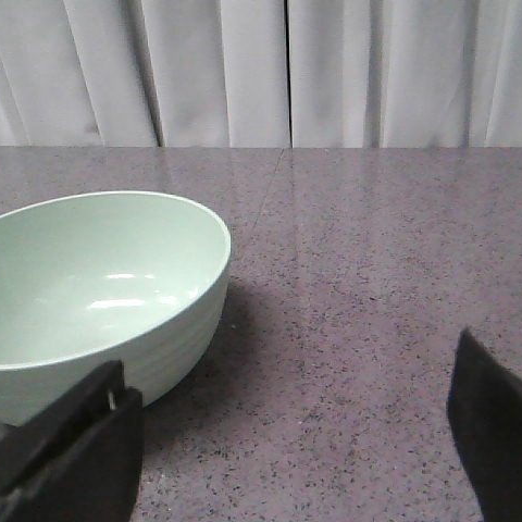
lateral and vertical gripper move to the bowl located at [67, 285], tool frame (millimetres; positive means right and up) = (-173, -106)
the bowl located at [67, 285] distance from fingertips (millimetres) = 354
